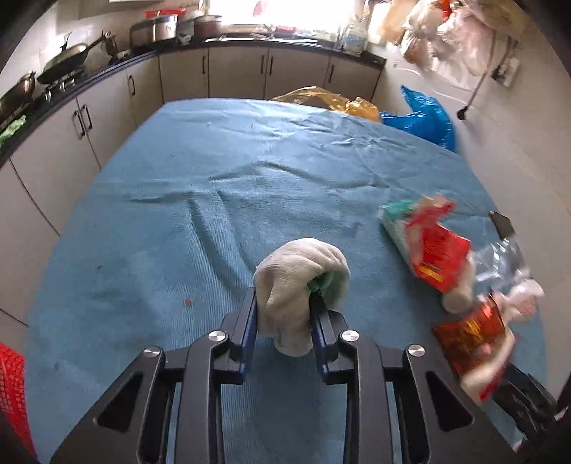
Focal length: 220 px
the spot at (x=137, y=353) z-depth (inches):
4.2
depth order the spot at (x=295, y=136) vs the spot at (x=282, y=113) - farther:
spot at (x=282, y=113)
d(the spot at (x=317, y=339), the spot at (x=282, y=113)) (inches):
13.8
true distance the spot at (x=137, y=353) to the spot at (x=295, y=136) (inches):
11.8
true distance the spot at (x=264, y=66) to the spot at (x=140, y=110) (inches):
31.2
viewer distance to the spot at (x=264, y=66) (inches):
40.3
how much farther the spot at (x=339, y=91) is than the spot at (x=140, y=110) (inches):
8.1
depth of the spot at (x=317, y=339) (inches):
3.3
